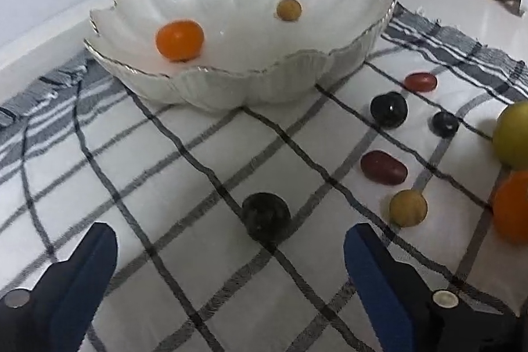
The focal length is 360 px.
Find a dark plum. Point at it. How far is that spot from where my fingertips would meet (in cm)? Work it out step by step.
Where the fingertips would meet: at (228, 226), depth ≈ 13.1 cm
Dark plum: at (266, 215), depth ≈ 19.1 cm
Ahead = object depth - fingertip depth = 19.1 - 13.1 = 6.0 cm
Right of the fingertips ≈ 2.0 cm
Down from the fingertips ≈ 1.0 cm
Total distance = sqrt(ahead^2 + right^2 + down^2) = sqrt(6.0^2 + 2.0^2 + 1.0^2) = 6.4 cm
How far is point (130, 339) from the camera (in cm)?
16.5
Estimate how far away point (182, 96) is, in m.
0.246
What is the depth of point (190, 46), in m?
0.325
